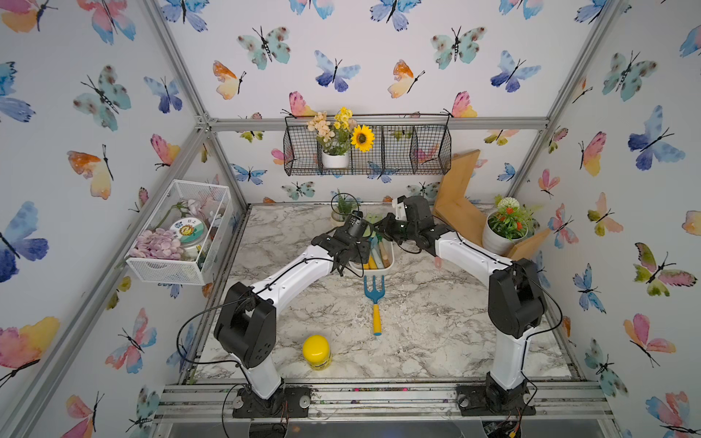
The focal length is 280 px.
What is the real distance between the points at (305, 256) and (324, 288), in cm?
43.3
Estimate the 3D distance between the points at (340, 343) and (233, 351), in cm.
44.0
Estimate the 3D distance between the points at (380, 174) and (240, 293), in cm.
83.0
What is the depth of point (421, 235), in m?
0.716
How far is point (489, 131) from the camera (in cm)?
100.5
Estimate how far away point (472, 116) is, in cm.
95.7
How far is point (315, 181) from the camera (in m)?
1.190
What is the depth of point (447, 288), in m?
0.982
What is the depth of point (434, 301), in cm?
94.7
